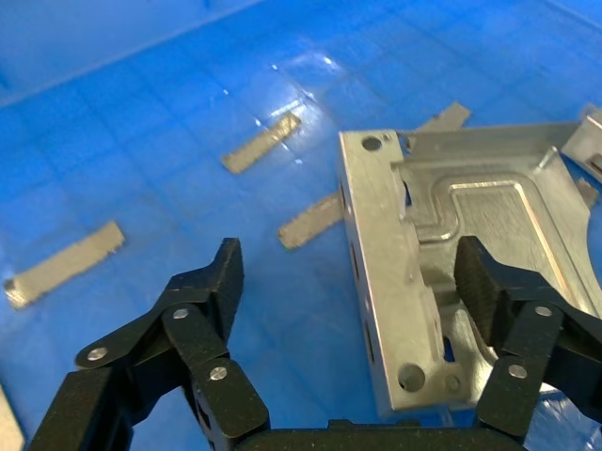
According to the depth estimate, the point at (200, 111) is 27.5 cm from the camera.
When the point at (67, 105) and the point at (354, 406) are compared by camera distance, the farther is the point at (67, 105).
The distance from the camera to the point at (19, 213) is 23.5 cm.
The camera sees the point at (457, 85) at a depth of 28.2 cm.
